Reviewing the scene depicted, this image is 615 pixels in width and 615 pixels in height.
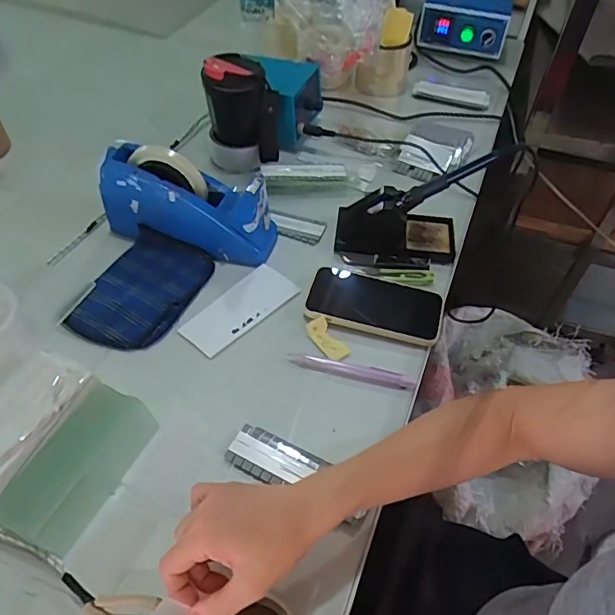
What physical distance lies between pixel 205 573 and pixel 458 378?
29.88 inches

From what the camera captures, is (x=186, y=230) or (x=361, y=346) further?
(x=186, y=230)

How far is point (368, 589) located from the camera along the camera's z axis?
521 mm

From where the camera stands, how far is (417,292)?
63.6 cm

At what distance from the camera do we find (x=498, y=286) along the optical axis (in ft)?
5.232

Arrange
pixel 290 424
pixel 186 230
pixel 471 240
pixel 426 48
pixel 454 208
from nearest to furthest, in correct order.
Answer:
pixel 290 424, pixel 186 230, pixel 454 208, pixel 426 48, pixel 471 240

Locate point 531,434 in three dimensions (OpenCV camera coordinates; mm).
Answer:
(175, 99, 390)

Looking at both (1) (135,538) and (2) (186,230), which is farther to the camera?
(2) (186,230)

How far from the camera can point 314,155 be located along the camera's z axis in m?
0.836

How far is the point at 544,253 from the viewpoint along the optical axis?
54.82 inches

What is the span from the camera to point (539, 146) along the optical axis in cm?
114.5

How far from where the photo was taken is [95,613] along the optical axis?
0.396 meters

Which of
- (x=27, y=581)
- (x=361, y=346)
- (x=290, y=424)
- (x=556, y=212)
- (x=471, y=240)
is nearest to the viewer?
(x=27, y=581)

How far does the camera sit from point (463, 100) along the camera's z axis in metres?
0.967

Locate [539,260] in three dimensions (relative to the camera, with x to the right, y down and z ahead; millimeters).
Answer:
(657, -132, 1431)

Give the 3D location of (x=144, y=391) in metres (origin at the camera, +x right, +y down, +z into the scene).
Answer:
(-0.169, 0.088, 0.541)

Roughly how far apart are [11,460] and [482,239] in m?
1.235

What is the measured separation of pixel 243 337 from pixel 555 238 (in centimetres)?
106.0

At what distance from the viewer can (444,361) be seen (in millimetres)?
1005

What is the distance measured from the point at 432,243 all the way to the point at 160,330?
372 millimetres

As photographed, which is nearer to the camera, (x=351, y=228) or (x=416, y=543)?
(x=416, y=543)

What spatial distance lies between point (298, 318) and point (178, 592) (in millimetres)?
319

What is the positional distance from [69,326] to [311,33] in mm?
609
